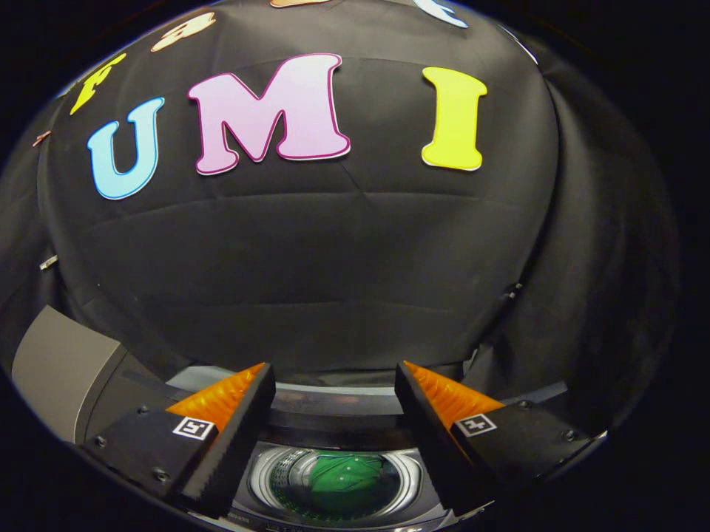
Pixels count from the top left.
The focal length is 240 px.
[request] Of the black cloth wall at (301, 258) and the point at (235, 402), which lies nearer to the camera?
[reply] The point at (235, 402).
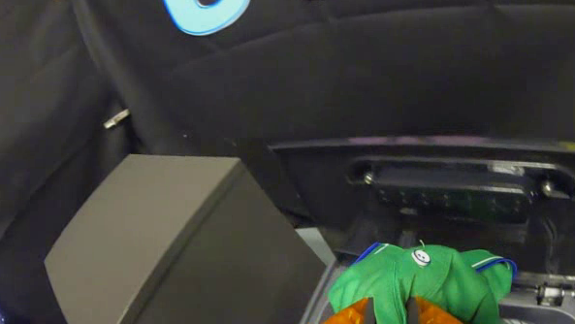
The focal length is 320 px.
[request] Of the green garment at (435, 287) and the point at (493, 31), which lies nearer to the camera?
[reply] The green garment at (435, 287).
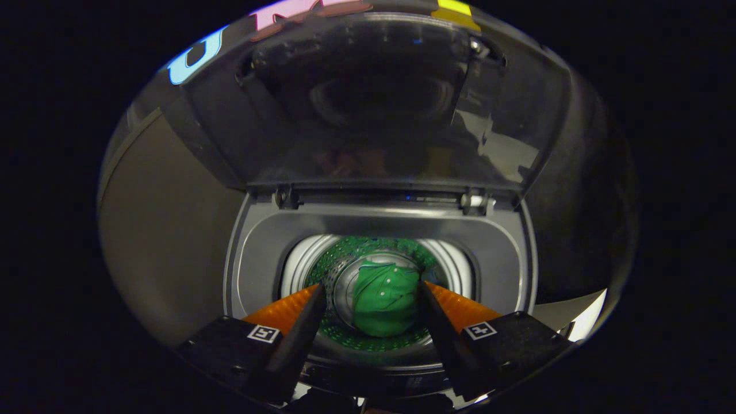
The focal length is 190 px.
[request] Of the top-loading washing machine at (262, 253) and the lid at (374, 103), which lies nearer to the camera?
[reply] The lid.
